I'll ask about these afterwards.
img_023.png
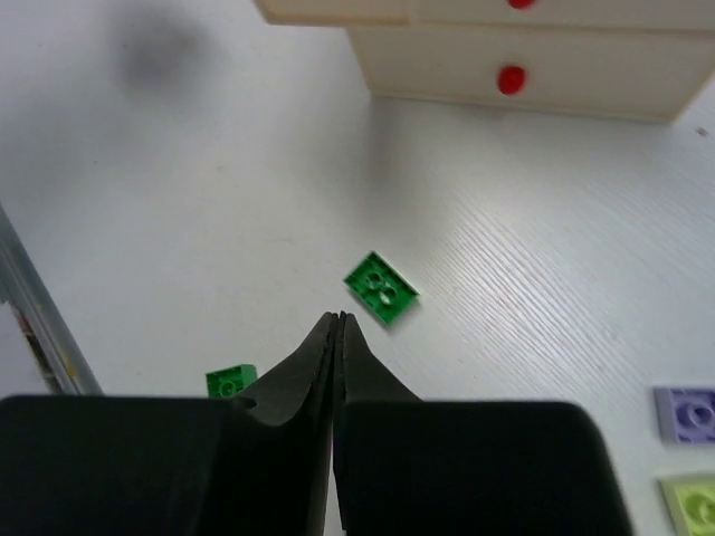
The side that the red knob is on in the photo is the right.
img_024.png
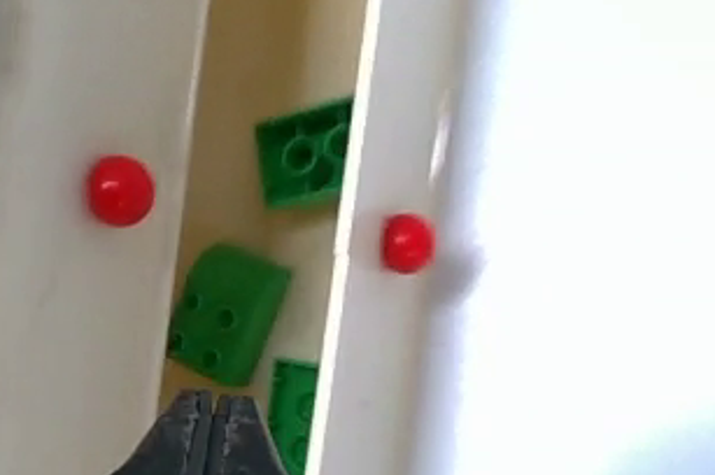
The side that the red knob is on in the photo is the left.
